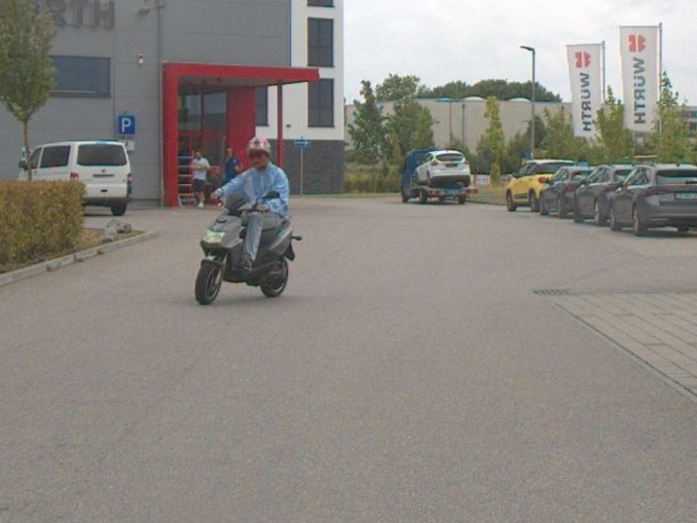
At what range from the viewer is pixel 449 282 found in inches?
778

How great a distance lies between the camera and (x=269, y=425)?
29.4ft

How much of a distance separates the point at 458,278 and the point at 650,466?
498 inches

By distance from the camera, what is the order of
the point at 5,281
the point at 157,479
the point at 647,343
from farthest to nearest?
the point at 5,281 > the point at 647,343 > the point at 157,479

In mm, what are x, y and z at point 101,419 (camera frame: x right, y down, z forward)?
(-1418, 859, 9184)

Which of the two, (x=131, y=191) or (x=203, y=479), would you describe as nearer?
(x=203, y=479)

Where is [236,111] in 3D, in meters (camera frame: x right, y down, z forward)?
(-3.99, -5.07, 55.80)

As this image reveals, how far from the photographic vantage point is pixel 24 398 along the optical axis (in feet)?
32.6

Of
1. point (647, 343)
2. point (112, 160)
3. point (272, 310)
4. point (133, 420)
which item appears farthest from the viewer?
point (112, 160)

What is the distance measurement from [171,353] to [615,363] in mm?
3414

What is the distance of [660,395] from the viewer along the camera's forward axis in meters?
10.3

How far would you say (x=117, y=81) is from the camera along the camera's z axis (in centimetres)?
4933

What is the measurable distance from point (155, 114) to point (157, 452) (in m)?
42.4

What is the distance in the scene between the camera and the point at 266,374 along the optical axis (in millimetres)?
11105

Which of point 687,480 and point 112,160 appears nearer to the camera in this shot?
point 687,480

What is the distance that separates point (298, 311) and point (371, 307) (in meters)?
0.94

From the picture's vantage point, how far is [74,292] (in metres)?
18.0

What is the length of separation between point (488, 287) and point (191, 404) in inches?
378

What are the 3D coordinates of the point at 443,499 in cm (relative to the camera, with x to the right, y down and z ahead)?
(43, 100, 707)

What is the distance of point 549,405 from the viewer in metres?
9.76

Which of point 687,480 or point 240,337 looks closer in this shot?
point 687,480

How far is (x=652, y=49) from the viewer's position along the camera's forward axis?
6003 cm

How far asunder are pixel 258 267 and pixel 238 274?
0.26m
